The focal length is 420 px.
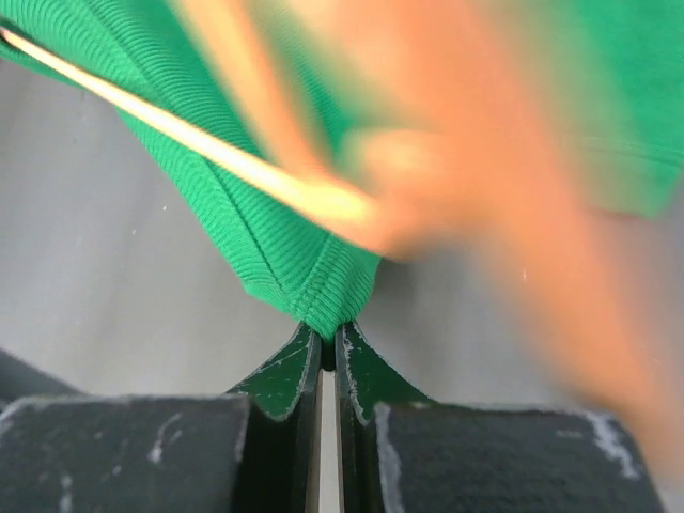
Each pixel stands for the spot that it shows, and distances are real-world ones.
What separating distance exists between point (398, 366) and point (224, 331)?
0.287ft

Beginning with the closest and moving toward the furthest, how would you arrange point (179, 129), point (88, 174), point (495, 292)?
point (179, 129), point (495, 292), point (88, 174)

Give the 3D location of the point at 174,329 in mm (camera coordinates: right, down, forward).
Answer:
(-87, 36, 217)

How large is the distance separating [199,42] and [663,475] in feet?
0.758

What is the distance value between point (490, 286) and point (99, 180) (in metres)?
0.231

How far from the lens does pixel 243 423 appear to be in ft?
0.107

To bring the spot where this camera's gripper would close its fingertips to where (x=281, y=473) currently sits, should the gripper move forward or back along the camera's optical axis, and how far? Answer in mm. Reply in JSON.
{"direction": "back", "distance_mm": 99}

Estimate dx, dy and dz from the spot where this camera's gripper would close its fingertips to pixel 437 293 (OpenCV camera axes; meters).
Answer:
(0.044, -0.006, 0.027)

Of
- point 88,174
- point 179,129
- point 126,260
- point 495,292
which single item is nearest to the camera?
point 179,129

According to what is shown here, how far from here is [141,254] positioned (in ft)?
0.764

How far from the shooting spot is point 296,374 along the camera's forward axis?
8.8 cm

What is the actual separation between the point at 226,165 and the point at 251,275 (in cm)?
3.8

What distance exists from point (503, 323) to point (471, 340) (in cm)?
1.4

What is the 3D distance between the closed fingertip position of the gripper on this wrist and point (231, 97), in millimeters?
92

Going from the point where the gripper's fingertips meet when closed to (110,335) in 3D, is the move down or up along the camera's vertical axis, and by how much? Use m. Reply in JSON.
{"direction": "down", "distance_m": 0.022}

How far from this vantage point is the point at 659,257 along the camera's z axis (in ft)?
0.496

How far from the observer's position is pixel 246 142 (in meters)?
0.150

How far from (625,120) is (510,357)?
101 mm

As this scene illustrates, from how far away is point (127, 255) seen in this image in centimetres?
23.6

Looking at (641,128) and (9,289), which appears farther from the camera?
(9,289)

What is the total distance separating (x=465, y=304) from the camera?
0.563 ft

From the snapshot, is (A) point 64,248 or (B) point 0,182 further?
(B) point 0,182

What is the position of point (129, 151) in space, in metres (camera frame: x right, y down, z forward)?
(-0.127, -0.065, 0.248)

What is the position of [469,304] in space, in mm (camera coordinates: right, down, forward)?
(52, 18, 171)

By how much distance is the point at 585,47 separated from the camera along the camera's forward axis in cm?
16.6

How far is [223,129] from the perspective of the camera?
0.150 meters
